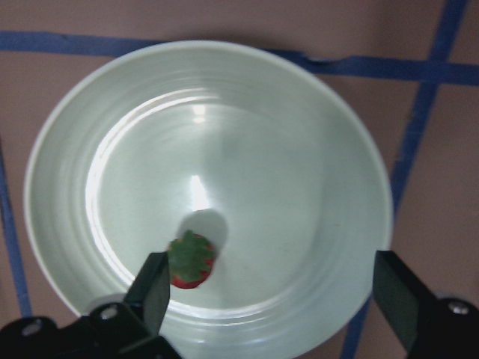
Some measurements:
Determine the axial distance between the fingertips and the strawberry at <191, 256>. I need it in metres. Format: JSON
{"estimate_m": 0.041}
